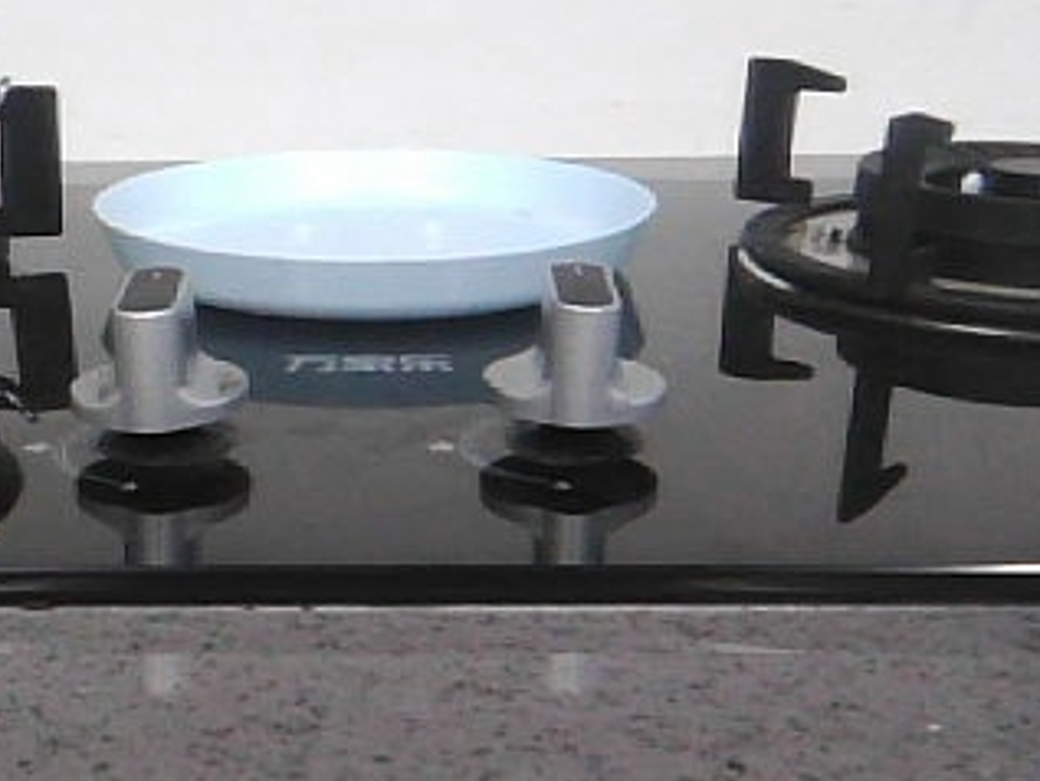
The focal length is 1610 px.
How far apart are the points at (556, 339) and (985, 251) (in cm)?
20.3
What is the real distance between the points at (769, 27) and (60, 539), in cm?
43.8
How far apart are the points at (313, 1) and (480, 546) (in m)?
0.29
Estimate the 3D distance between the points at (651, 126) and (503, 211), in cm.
21.5
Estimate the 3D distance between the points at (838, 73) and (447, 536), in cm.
29.6
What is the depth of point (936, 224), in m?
0.48
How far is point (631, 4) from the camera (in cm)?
75.6
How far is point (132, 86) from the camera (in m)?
0.78
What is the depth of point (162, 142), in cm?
78.7
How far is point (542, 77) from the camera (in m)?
0.77
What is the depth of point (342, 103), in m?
0.78
